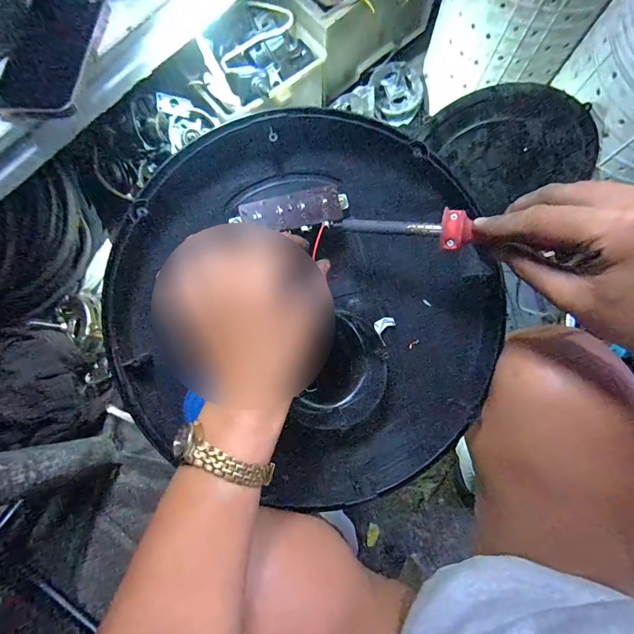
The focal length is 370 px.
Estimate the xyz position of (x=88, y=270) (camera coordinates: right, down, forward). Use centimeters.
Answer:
(-36.9, -7.6, 59.3)

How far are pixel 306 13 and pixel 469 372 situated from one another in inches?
24.89

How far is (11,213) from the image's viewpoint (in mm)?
497

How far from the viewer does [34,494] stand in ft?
1.455

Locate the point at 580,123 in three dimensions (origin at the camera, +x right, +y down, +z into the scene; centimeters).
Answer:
(37.9, -27.9, 52.9)

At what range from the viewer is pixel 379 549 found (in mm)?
647

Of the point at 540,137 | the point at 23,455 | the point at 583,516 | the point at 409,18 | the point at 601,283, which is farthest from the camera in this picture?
the point at 409,18

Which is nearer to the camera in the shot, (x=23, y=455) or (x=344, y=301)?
(x=344, y=301)

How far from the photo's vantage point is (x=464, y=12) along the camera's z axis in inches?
23.15

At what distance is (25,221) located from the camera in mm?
512

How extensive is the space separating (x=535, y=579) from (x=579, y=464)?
4.29 inches

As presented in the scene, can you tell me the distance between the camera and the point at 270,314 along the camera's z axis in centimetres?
24.4

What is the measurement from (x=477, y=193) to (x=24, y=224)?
716 mm

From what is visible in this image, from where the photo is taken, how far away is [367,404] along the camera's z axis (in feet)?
1.110

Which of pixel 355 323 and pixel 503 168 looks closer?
pixel 355 323

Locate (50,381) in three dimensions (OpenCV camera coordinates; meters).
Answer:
(-0.403, 0.098, 0.556)

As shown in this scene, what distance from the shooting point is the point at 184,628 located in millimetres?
187

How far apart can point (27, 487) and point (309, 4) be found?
801 mm

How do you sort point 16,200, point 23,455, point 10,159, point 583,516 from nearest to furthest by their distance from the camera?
1. point 583,516
2. point 10,159
3. point 23,455
4. point 16,200

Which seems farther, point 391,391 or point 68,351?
point 68,351

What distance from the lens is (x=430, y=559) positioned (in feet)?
2.101

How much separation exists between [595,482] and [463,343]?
144mm

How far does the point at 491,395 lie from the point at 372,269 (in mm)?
150
